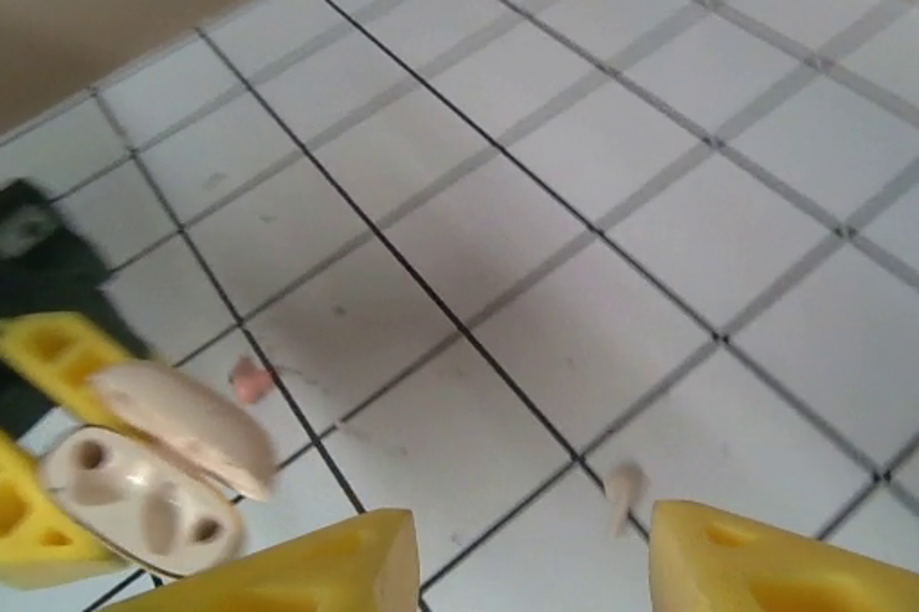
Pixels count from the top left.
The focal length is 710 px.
Find the left/right offset of the cream charging case near (121,486) relative to the tips of the gripper. Use cm. Left 9.9 centimetres.
tcp to the cream charging case near (121,486) along the approach axis, how far
Use cm. 6.5 centimetres.
